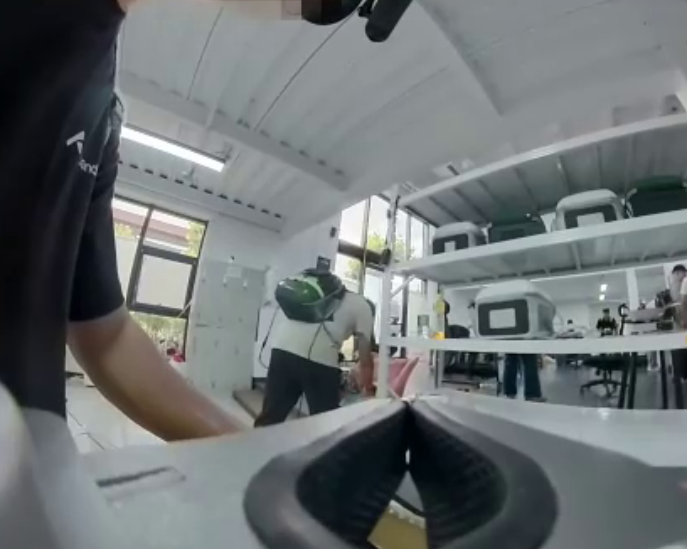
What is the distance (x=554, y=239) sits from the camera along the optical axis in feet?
2.428

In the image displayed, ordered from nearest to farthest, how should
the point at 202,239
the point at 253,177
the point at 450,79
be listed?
the point at 450,79 < the point at 253,177 < the point at 202,239

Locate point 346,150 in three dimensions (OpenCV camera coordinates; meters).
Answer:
(-0.015, -1.369, 2.696)

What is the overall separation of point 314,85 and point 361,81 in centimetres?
40.9

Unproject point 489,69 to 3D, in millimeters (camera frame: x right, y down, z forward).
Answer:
(1002, -1580, 1391)

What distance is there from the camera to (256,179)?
3487 millimetres

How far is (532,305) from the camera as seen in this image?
2.437 feet

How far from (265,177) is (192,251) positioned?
1.792 m

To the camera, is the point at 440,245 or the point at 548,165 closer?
the point at 548,165

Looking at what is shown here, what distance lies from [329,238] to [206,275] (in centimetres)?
210.0

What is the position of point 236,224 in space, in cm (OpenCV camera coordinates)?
(-178.4, -80.4, 421.6)

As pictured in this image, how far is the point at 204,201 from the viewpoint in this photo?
12.922 ft

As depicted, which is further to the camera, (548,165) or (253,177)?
(253,177)

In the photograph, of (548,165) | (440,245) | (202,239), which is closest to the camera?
(548,165)

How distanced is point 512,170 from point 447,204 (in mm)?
458

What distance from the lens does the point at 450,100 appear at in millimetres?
1769

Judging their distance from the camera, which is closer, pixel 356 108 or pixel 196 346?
pixel 356 108

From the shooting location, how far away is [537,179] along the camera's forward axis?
96.9 centimetres

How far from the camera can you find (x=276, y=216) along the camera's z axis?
453.5 cm

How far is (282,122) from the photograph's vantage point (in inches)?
94.72

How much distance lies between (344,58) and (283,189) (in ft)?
7.336

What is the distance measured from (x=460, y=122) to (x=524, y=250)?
170.1 centimetres

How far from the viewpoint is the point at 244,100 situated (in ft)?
7.106
